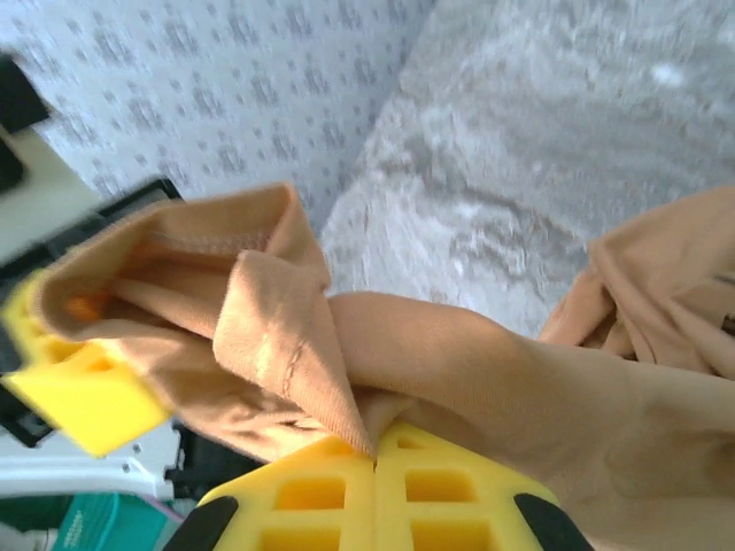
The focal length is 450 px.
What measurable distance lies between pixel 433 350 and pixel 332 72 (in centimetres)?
71.8

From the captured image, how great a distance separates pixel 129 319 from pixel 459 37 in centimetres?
61.0

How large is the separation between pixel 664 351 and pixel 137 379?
0.821 feet

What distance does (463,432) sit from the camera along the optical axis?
100 mm

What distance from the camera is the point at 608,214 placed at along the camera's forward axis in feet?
1.095

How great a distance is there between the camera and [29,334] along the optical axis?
0.119m

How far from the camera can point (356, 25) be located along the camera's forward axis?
28.10 inches

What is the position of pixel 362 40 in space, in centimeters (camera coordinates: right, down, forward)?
(-1.1, -38.2, 72.4)

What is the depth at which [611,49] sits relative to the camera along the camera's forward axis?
38.5cm

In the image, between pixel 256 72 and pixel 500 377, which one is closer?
pixel 500 377

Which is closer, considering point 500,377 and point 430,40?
point 500,377

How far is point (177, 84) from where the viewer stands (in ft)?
2.051

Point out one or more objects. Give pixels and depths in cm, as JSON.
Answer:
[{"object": "t-shirt", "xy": [459, 367], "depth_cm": 9.2}]

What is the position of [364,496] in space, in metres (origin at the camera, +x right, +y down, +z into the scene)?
(-0.001, 0.032, 0.064)

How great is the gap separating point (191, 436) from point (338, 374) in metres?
0.424

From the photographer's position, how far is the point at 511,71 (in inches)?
19.04

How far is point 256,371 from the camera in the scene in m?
0.086

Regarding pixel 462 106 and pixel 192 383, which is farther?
pixel 462 106
